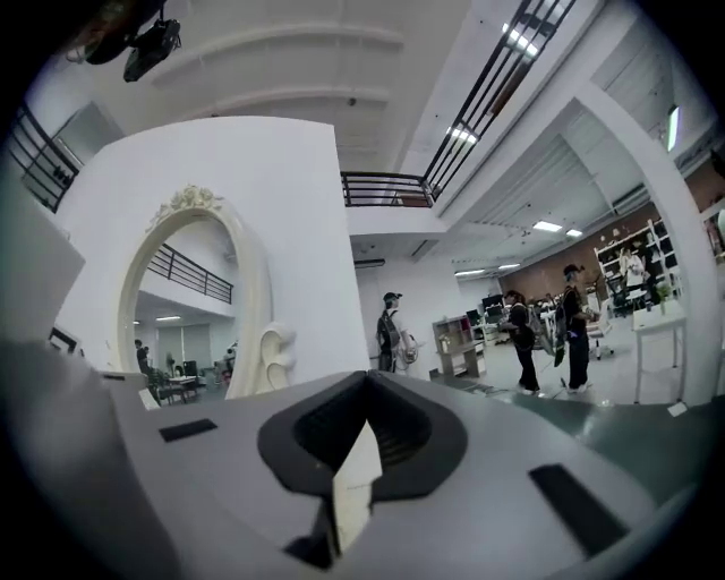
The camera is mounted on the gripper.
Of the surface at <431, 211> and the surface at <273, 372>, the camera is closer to the surface at <273, 372>.
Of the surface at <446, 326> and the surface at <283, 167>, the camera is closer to the surface at <283, 167>.
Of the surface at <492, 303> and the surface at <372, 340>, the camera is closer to the surface at <372, 340>.
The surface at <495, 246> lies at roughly 3.78m from the camera.
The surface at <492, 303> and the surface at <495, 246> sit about 1.93m from each other.
